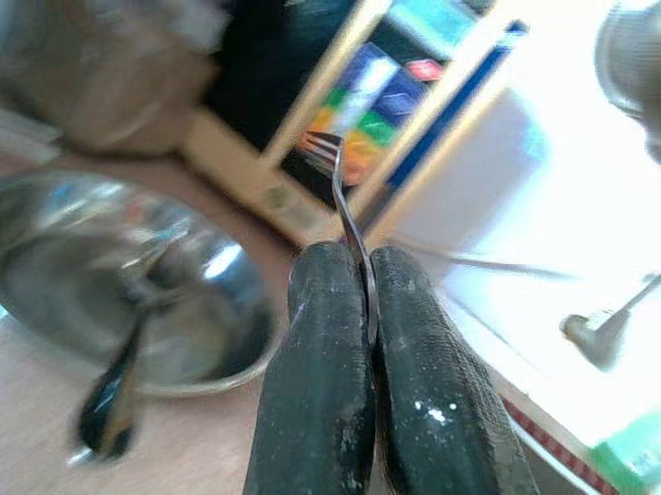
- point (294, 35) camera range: 14.0 inches.
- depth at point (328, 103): 14.3 inches.
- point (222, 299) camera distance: 10.6 inches.
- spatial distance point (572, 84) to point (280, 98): 13.3 inches.
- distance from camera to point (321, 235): 15.5 inches.
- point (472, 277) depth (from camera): 21.3 inches.
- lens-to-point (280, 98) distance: 14.6 inches.
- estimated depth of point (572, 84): 18.4 inches.
